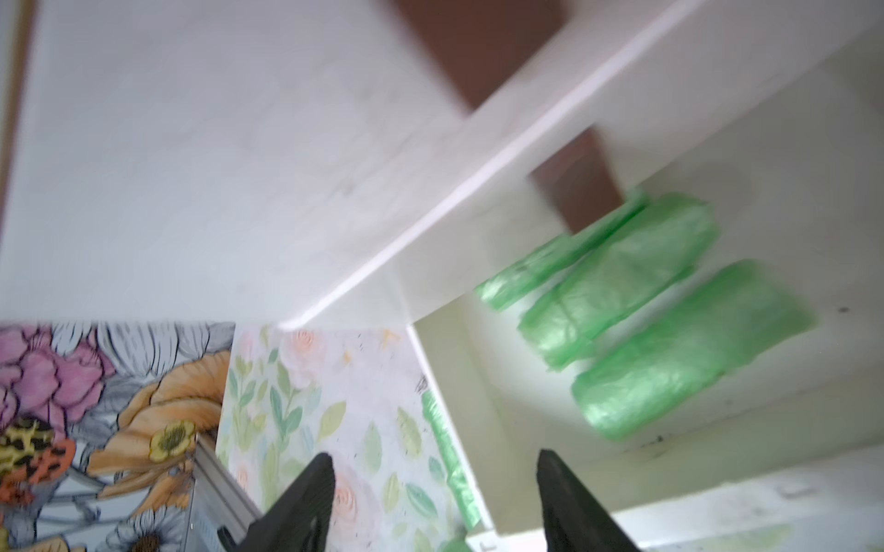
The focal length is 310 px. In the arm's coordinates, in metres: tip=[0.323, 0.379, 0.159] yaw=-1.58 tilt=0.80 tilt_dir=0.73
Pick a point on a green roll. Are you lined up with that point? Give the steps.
Green roll: at (741, 313)
Spot straight below the gripper: (556, 384)
Offset right in the picture ~ 0.089 m
Offset up in the picture ~ 0.045 m
Picture right, in the arm's axes = (cos(yaw), sin(yaw)) = (cos(-1.58), sin(-1.58)) = (-0.009, -1.000)
Picture up, in the arm's axes = (-sin(yaw), cos(yaw)) = (1.000, -0.009)
Move = offset right * picture right + offset up * picture up = 0.089 * (-0.009, -1.000) + 0.045 * (1.000, -0.009) = (0.044, -0.089) m
Goal = tip + move = (0.323, 0.379) + (0.044, -0.089) = (0.367, 0.290) m
Distance to move = sqrt(0.044**2 + (-0.089)**2) = 0.099 m
Lined up (within 0.02 m)? 0.099 >= 0.02, so no
